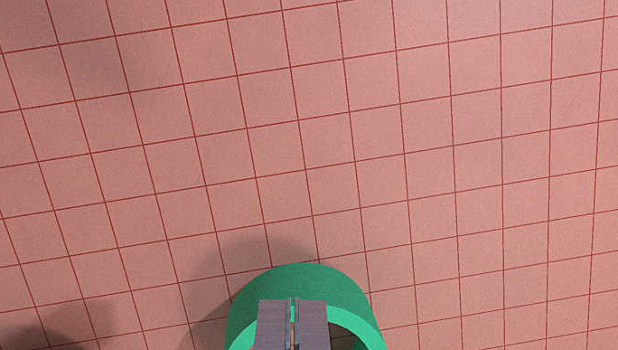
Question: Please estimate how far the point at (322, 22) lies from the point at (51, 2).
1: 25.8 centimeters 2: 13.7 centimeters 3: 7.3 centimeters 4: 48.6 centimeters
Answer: 2

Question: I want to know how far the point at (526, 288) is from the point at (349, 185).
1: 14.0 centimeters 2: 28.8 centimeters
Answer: 1

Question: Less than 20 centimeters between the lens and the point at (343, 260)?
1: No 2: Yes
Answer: 1

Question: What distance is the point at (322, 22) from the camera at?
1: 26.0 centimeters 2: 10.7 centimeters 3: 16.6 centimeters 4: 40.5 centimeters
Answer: 1

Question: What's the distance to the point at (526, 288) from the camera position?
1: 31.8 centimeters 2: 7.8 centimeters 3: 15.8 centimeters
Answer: 1

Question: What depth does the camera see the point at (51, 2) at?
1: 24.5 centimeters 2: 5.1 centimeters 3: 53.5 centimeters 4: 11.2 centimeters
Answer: 1

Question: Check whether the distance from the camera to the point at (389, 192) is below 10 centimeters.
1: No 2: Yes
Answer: 1

